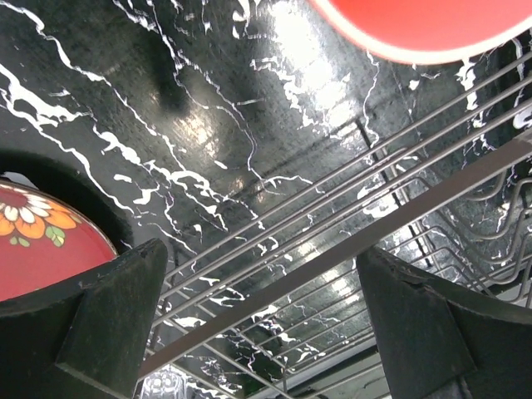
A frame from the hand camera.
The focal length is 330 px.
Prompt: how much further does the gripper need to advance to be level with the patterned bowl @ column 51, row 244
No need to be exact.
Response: 5 centimetres

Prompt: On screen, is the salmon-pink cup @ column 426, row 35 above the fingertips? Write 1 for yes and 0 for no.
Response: 1

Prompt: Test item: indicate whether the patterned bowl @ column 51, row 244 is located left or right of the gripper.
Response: Left

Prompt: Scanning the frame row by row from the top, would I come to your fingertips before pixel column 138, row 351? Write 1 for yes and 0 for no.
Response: 1

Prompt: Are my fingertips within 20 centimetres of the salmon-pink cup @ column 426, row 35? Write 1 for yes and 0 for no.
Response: 1

